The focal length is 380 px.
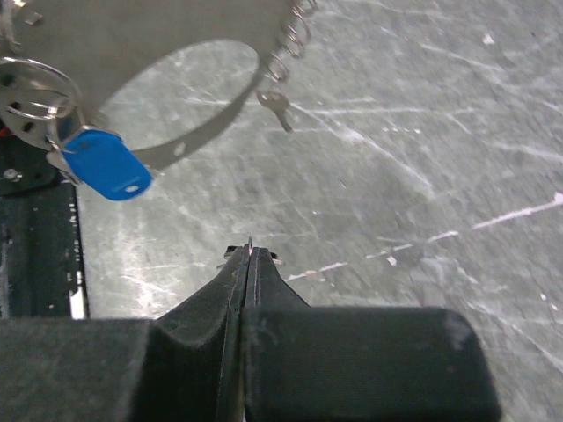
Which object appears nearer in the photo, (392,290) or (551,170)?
(392,290)

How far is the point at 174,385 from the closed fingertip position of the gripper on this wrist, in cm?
10.7

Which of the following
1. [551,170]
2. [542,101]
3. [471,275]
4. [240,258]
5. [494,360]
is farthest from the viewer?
[542,101]

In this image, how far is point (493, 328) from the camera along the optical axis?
305 millimetres

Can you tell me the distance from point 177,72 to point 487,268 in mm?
343

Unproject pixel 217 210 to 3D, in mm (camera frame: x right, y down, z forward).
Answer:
(-57, 0, 338)

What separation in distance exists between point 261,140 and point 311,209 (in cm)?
8.3

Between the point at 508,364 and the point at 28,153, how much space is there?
449mm

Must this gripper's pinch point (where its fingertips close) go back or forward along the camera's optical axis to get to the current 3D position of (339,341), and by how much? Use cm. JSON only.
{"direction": "back", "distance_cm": 11.6}

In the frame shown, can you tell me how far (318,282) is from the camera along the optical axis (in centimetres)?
31.7

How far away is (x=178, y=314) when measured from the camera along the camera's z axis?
0.083m

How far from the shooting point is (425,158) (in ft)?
1.157

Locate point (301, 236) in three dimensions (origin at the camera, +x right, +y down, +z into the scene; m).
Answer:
(0.017, 0.021, 0.330)

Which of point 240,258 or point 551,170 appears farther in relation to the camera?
point 551,170

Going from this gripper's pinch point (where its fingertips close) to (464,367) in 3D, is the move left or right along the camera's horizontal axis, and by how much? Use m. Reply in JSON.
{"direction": "right", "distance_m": 0.026}

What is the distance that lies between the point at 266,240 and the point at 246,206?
0.036 m

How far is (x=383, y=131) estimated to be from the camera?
1.188 feet

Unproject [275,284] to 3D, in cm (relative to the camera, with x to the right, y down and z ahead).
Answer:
(-0.2, 2.0, 10.3)

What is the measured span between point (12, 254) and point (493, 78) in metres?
0.478

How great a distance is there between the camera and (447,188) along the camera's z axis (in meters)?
0.343

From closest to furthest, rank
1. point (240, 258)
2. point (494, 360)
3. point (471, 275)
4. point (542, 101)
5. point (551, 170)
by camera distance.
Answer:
point (240, 258) → point (494, 360) → point (471, 275) → point (551, 170) → point (542, 101)

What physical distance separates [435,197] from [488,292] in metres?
0.089

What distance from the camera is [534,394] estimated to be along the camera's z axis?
11.39 inches

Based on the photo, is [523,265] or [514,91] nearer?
[523,265]

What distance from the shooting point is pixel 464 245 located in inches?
12.85

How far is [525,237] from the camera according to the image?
0.328 meters

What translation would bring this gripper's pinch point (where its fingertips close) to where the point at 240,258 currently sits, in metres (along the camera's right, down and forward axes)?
(-0.003, -0.002, -0.019)
